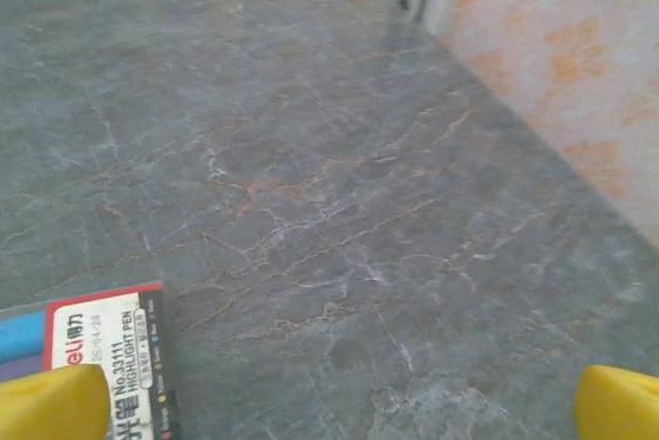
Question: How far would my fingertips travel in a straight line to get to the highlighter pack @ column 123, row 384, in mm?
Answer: 92

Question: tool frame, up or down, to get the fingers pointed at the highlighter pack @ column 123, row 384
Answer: down

